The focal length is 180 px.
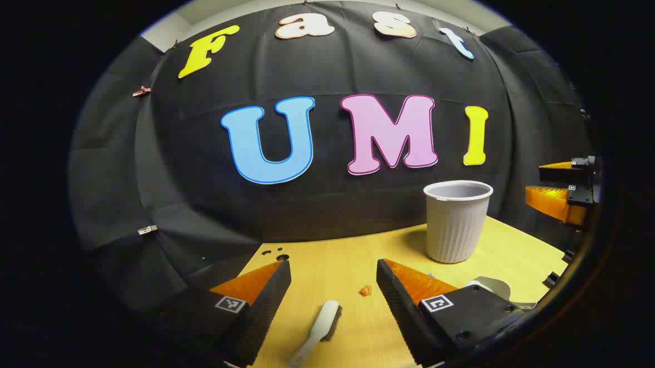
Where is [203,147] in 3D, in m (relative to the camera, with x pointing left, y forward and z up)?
(0.437, 0.504, 0.146)

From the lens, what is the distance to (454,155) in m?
0.576

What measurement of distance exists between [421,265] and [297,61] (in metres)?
0.842

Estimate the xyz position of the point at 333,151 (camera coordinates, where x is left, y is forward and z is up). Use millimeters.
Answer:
(-19, 559, 119)

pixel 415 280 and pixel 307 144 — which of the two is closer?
pixel 415 280

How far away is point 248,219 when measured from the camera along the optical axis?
0.622 meters

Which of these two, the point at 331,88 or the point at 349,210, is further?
the point at 349,210

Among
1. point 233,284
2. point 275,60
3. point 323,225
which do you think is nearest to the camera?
point 233,284

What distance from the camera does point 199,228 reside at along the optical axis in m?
0.567

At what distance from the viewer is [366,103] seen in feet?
1.653

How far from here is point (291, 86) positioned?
474 millimetres

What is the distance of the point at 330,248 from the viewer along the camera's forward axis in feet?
2.211

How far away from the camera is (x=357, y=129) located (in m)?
0.533

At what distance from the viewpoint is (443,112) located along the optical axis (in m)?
0.523

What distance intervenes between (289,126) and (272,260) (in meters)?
0.544

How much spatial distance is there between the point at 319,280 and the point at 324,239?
25.1 cm

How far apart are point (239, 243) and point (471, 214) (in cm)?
82.4

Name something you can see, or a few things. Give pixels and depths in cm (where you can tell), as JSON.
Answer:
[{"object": "tabletop", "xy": [329, 256], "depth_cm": 60.8}, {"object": "dustpan", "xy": [494, 285]}, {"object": "orange scrap", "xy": [366, 290], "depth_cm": 39.1}, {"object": "small broom", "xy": [319, 328]}, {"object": "garbage bin", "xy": [456, 220], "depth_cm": 37.0}]
